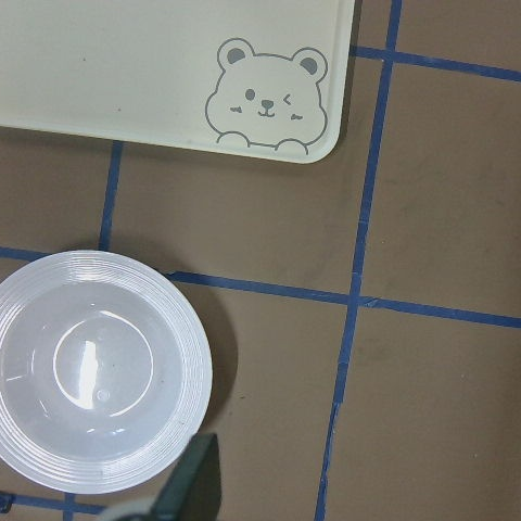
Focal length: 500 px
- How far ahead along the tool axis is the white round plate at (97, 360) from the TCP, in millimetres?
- roughly 319 millimetres
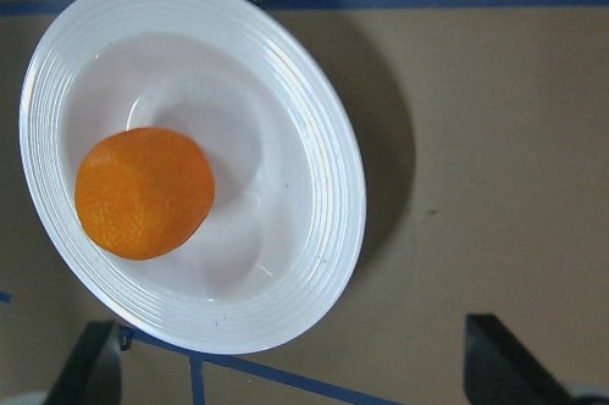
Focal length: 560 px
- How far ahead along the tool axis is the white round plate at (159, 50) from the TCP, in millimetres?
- roughly 161 millimetres
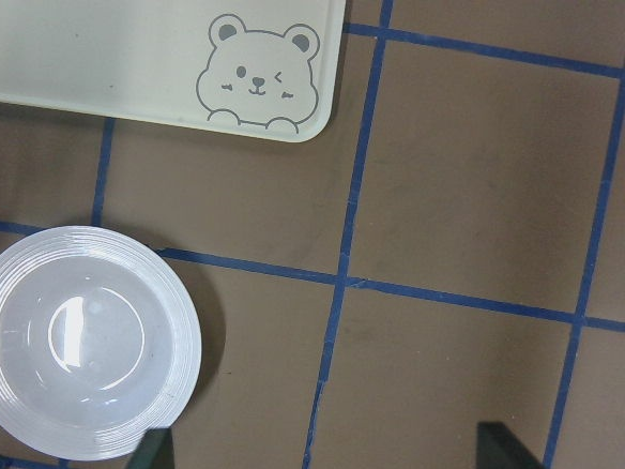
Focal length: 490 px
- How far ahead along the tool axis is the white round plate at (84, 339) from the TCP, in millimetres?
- roughly 328 millimetres
